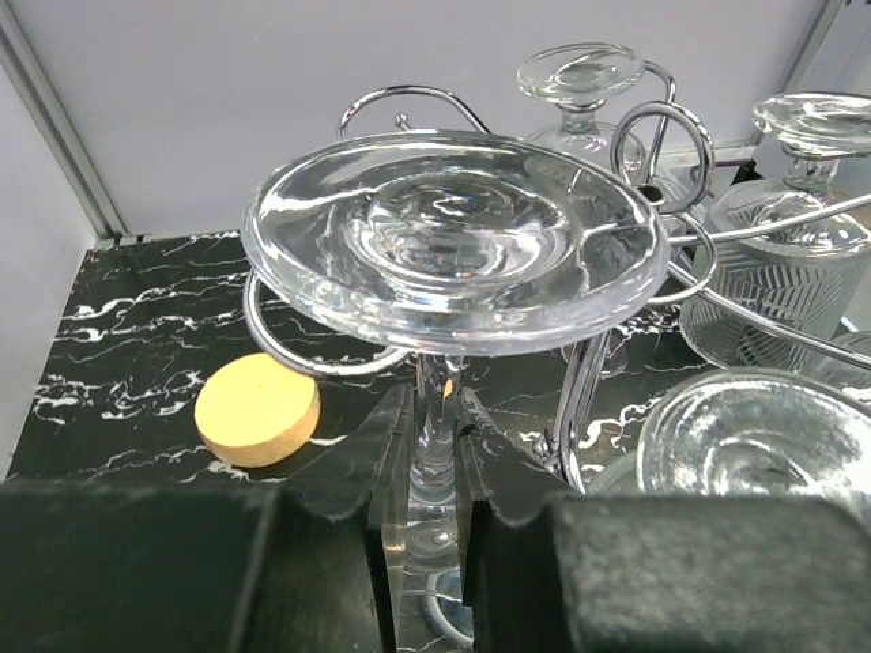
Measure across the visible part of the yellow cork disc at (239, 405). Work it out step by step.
Physical size ≈ 10.9 cm
Edge pixels: (203, 385), (307, 442)
Apparent size = √((307 - 203)² + (442 - 385)²) = 119 px
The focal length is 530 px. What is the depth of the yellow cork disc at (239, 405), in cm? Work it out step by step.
Distance from the camera = focal length · physical size / apparent size = 530 · 10.9 / 119 = 48.5 cm
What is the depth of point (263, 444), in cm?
45.2
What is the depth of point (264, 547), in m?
0.040
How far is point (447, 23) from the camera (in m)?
0.657
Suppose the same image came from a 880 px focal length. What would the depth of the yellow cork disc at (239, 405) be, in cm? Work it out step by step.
Distance from the camera = focal length · physical size / apparent size = 880 · 10.9 / 119 = 80.6 cm
